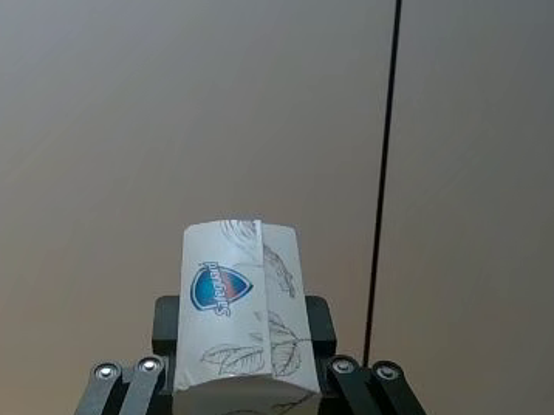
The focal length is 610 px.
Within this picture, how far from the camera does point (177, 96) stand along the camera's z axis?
42.4 cm

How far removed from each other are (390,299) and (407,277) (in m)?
0.020

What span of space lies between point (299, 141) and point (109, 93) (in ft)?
0.458

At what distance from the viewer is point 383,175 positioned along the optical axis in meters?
0.433

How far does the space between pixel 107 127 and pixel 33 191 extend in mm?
74

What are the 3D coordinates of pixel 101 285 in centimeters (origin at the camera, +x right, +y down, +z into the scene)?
(-13.2, 5.8, 44.4)

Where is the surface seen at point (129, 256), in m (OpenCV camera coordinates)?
(-0.109, 0.036, 0.441)

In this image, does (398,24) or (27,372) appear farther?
(27,372)

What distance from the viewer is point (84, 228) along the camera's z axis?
43.8 cm

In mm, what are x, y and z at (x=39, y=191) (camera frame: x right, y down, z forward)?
(-176, -12, 434)

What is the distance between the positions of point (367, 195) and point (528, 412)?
194 millimetres

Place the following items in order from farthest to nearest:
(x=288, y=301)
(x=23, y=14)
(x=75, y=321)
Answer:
(x=75, y=321), (x=23, y=14), (x=288, y=301)

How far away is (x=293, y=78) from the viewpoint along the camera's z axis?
42.2 cm

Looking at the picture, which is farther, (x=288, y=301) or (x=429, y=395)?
(x=429, y=395)

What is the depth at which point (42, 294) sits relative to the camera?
17.54 inches

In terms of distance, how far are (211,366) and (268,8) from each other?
323 mm

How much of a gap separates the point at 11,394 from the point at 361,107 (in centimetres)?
34.2

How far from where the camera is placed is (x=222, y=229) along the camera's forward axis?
17.0cm

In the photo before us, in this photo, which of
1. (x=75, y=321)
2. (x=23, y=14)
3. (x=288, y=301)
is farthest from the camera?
(x=75, y=321)

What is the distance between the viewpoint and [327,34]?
418 millimetres

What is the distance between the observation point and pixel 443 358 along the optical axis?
0.452 metres

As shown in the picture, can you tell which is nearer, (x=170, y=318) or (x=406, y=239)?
(x=170, y=318)

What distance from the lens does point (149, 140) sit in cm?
42.9
